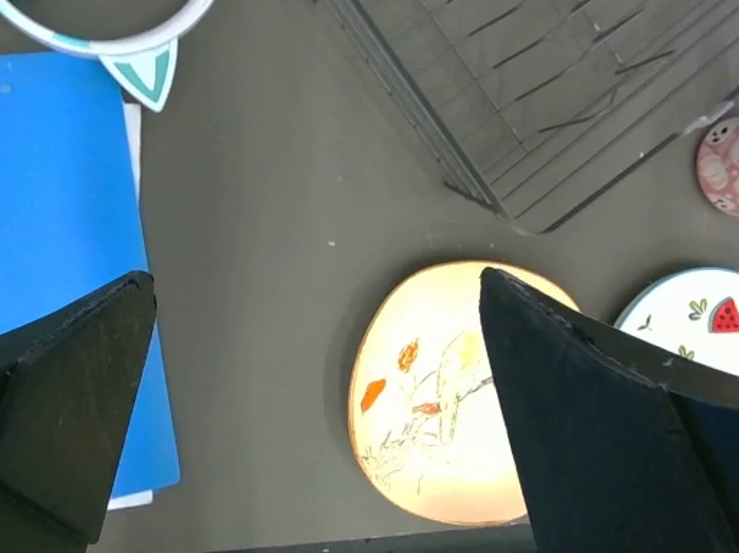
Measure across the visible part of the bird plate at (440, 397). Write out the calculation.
Real size ≈ 19.5 cm
Opposite edges: (419, 516), (485, 260)
Size in pixels = √((485 − 419)² + (516 − 260)²) = 264 px
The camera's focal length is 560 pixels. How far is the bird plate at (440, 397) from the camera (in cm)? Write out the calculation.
Distance from the camera = focal length × real size / size in pixels = 560 × 19.5 / 264 = 41.4 cm
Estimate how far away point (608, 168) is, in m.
0.464
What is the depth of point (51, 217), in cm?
38.7
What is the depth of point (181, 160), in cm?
40.8
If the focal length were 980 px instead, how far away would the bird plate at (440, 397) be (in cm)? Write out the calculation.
Distance from the camera = focal length × real size / size in pixels = 980 × 19.5 / 264 = 72.4 cm
